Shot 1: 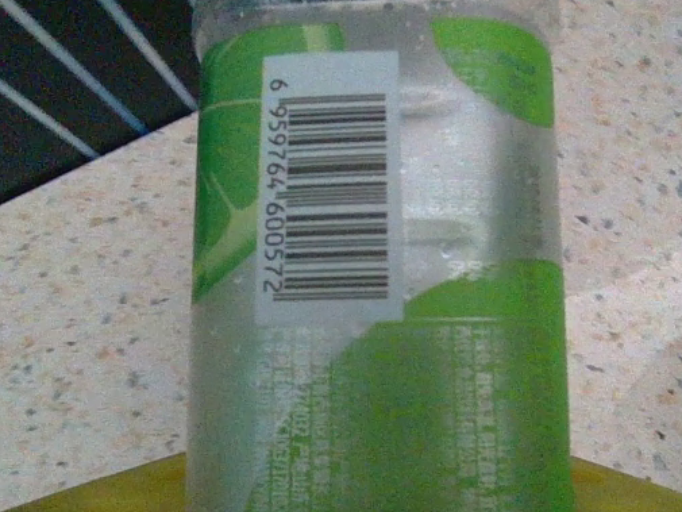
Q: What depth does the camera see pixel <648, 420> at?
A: 12.2 centimeters
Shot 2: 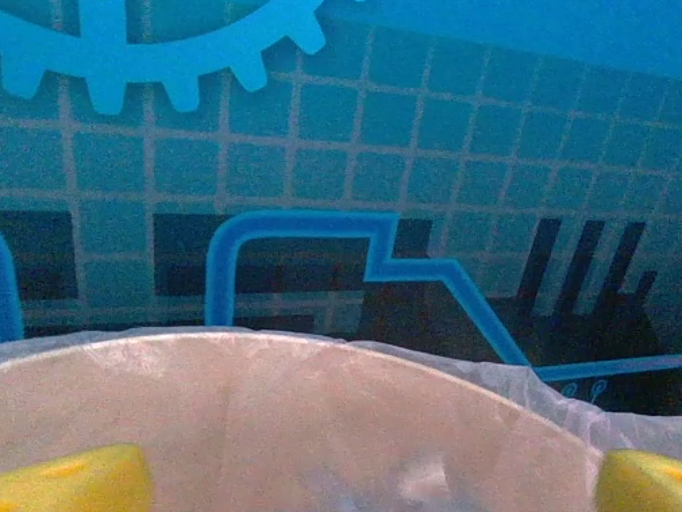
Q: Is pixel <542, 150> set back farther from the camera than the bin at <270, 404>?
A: Yes
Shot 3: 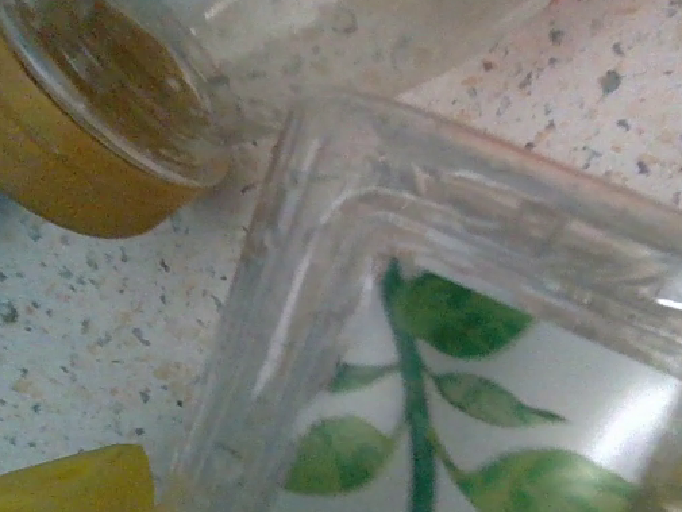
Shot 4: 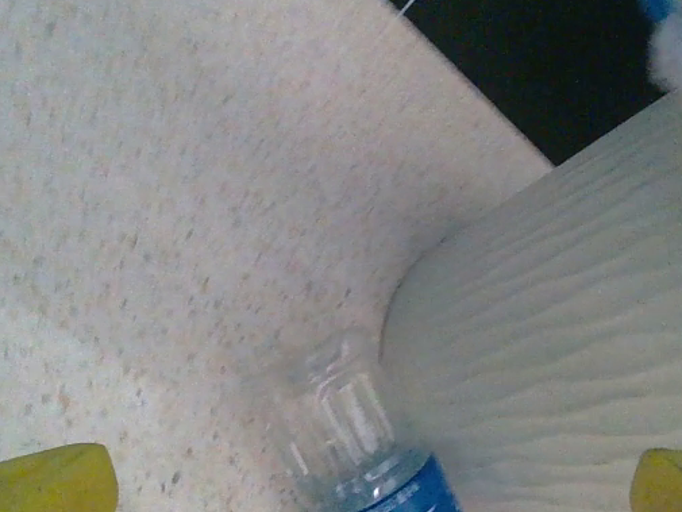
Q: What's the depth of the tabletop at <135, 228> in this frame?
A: 26.4 centimeters
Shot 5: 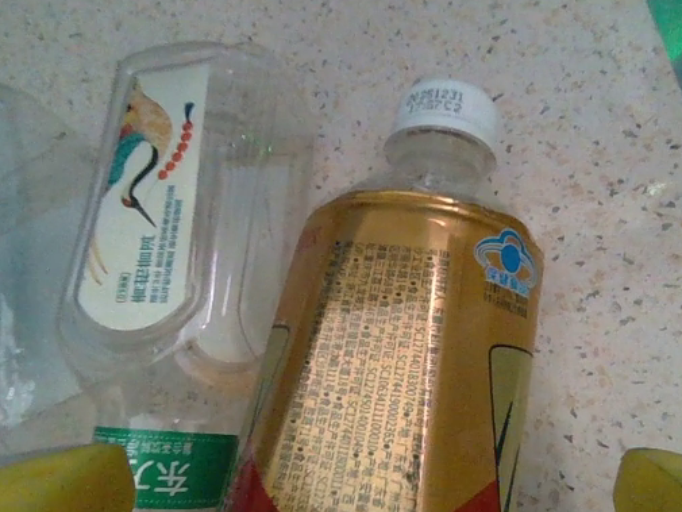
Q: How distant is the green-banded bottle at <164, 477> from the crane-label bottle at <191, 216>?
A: 6.6 centimeters
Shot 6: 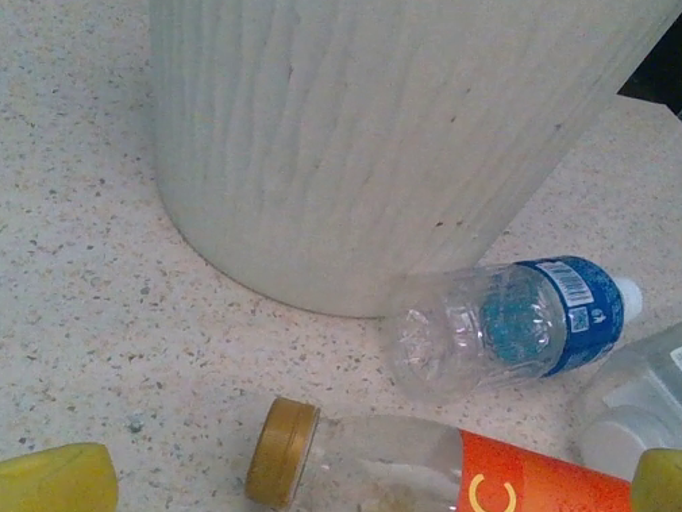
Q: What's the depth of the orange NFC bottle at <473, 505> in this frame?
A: 17.6 centimeters
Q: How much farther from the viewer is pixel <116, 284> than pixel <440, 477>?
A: 8.2 centimeters
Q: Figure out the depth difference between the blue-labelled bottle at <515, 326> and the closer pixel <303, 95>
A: 5.1 centimeters
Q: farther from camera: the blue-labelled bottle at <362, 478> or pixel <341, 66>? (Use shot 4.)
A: Pixel <341, 66>
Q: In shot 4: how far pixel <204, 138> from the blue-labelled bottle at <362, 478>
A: 20.3 centimeters
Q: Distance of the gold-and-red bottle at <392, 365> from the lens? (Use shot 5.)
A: 10.2 centimeters
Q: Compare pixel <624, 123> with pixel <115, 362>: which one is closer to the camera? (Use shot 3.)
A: Pixel <624, 123>
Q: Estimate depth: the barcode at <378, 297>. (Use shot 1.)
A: 5.5 centimeters
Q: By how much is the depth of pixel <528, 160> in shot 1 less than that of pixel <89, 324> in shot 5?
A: 7.8 centimeters
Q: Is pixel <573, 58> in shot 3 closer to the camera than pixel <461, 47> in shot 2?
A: Yes
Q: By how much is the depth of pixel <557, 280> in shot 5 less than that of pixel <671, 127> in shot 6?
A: 49.3 centimeters
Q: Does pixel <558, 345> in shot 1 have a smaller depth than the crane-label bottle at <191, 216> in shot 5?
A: Yes
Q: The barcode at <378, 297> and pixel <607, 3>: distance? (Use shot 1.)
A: 14.7 centimeters
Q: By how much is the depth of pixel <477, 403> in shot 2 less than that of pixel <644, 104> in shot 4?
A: 27.0 centimeters
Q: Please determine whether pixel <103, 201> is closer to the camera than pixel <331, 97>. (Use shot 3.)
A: Yes
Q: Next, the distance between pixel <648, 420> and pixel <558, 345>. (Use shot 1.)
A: 8.5 centimeters
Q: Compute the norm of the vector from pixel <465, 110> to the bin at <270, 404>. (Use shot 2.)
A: 21.9 centimeters
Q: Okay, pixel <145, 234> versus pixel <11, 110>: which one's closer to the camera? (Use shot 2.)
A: Pixel <11, 110>
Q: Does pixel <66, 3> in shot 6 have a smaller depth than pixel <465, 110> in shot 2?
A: No
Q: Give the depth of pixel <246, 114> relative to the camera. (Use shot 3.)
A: 10.6 centimeters
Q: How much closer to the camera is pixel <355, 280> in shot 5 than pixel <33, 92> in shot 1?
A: 3.7 centimeters
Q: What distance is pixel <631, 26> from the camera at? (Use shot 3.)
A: 8.8 centimeters
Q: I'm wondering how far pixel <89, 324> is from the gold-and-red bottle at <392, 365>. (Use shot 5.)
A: 8.3 centimeters
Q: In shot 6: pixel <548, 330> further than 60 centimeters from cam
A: No
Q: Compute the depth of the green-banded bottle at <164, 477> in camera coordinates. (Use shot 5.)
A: 13.0 centimeters
